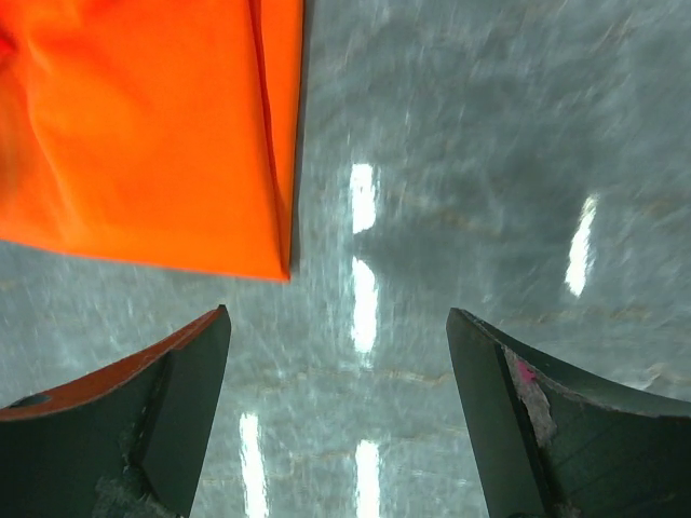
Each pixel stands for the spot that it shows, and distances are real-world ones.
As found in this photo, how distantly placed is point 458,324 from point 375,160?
8.5cm

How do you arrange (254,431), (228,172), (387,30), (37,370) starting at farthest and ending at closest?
(37,370), (254,431), (228,172), (387,30)

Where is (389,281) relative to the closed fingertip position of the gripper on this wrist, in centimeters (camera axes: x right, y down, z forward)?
(2.3, -1.1, 4.8)

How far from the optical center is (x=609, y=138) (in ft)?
0.501

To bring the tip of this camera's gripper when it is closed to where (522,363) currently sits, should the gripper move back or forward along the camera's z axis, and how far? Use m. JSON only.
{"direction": "back", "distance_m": 0.055}

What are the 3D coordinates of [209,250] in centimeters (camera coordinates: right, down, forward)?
(-6.7, -0.5, 21.0)

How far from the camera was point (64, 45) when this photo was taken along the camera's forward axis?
0.652 feet

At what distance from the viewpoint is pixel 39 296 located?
0.298m

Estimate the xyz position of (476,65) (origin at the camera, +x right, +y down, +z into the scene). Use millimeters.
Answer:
(52, -76, 163)

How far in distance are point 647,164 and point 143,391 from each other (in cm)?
17.4

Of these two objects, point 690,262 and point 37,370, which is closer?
point 690,262

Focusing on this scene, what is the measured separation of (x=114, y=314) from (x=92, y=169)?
104 mm

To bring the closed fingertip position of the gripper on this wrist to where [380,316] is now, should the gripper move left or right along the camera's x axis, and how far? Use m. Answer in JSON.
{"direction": "right", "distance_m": 0.020}

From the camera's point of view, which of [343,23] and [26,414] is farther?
[343,23]

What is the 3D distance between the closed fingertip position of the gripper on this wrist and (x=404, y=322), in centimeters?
6.0

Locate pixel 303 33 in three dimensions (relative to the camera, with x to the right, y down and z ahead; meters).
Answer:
(-0.017, -0.099, 0.184)

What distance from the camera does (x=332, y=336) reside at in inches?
8.51

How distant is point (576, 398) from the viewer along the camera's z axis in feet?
0.236

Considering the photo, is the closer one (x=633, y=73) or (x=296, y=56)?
(x=633, y=73)

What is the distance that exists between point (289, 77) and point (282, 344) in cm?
13.4

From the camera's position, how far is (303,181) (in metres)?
0.201

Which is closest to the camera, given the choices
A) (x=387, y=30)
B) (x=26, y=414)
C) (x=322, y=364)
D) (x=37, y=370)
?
(x=26, y=414)

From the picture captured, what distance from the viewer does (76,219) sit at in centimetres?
21.9

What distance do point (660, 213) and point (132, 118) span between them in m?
0.227

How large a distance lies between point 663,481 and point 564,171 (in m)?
0.130

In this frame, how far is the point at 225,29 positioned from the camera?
17.9cm

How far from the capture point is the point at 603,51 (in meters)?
0.147
